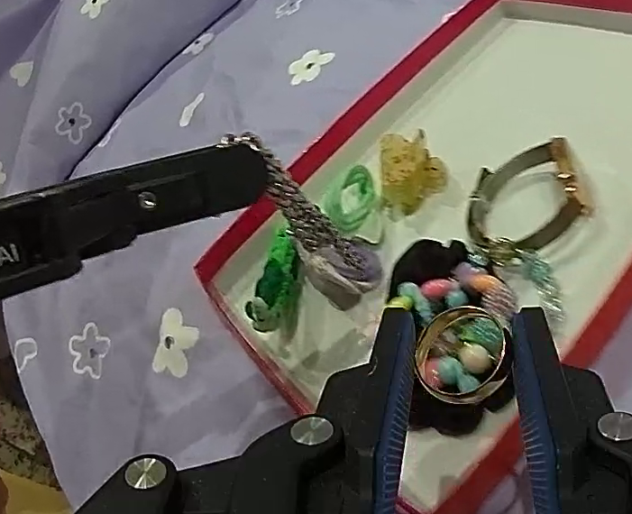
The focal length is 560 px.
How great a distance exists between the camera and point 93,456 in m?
0.350

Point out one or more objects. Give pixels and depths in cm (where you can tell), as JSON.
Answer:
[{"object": "gold ring", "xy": [460, 360]}, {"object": "watch", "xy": [536, 184], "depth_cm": 25.4}, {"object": "silver chain", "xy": [302, 206]}]

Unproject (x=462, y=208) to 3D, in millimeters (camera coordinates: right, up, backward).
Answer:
(74, 24, -274)

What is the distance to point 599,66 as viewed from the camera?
277 millimetres

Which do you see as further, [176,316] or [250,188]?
[176,316]

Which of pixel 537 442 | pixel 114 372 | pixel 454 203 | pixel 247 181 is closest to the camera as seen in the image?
pixel 537 442

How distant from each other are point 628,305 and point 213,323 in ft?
0.730

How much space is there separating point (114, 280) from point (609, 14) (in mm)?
404

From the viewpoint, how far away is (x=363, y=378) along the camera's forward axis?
0.333 feet

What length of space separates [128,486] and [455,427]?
14.9 cm

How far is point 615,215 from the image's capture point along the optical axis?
217 mm

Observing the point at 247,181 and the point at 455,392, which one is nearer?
the point at 247,181

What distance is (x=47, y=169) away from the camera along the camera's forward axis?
0.586 m

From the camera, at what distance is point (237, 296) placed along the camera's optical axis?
32.5 centimetres

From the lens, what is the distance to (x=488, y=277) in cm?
20.9

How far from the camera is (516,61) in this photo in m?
0.320

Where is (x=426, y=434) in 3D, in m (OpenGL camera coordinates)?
(0.040, -0.070, -0.209)

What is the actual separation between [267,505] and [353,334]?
19.4 cm
